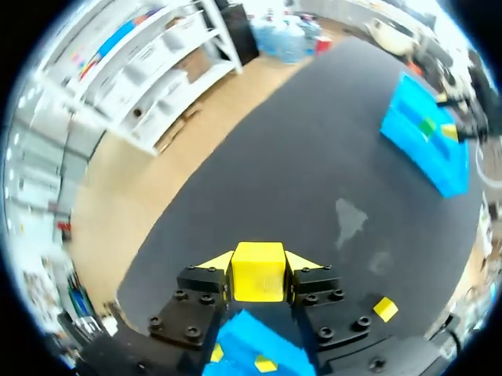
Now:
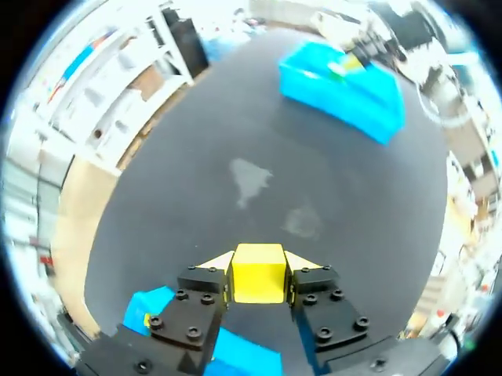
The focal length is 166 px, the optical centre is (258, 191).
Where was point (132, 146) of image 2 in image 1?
[172, 128]
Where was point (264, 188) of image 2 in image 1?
[360, 231]
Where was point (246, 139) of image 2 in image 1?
[349, 177]
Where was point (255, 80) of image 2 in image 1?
[350, 102]
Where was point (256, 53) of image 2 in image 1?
[343, 66]
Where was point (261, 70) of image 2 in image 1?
[354, 91]
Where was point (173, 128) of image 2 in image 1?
[264, 140]
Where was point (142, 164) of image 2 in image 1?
[221, 177]
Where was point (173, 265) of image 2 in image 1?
hidden
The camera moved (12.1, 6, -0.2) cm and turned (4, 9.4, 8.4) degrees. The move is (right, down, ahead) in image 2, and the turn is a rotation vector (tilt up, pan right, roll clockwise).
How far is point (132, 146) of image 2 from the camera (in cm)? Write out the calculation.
Same point in image 1: (172, 128)
Lens distortion: too large to triangulate
Depth ≈ 111.0 cm
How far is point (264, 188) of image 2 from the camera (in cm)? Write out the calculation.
Same point in image 1: (360, 231)
Lens distortion: too large to triangulate
Depth ≈ 23.7 cm
